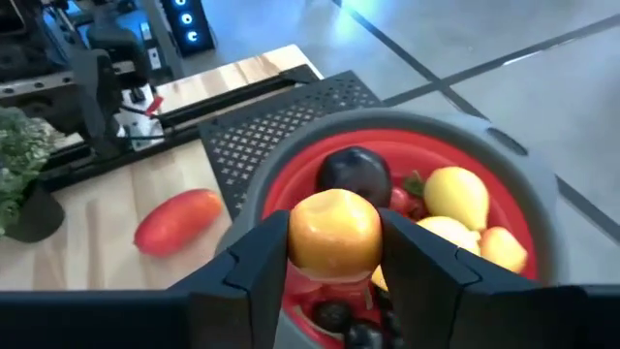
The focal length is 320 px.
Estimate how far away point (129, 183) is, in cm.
49.9
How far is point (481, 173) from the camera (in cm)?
24.1
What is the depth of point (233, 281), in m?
0.060
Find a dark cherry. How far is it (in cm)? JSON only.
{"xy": [332, 311], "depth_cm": 18.8}
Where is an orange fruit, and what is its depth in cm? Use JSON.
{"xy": [334, 223], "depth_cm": 9.4}
